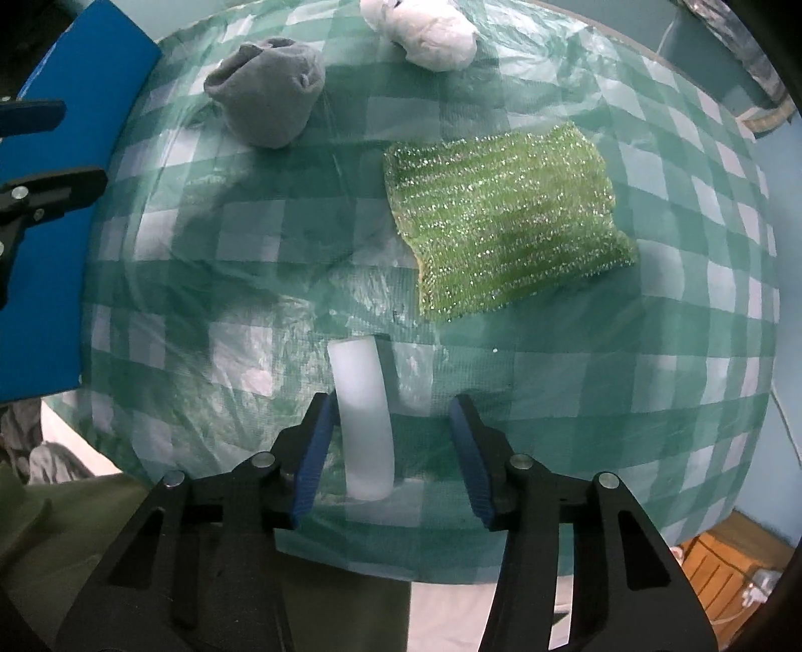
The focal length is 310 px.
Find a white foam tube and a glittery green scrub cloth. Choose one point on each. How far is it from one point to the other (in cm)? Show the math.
White foam tube: at (369, 454), depth ≈ 11.9 cm
Glittery green scrub cloth: at (502, 218), depth ≈ 11.0 cm
Difference across the image ≈ 10.8 cm
Depth difference = 11.9 - 11.0 = 0.9 cm
Total distance = √(difference across the image² + depth difference²) = √(10.8² + 0.9²) = 10.8 cm
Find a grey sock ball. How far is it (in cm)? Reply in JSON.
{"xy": [268, 85], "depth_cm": 9.1}
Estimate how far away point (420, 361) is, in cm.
12.4
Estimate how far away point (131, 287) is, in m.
0.137
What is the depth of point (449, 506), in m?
0.123
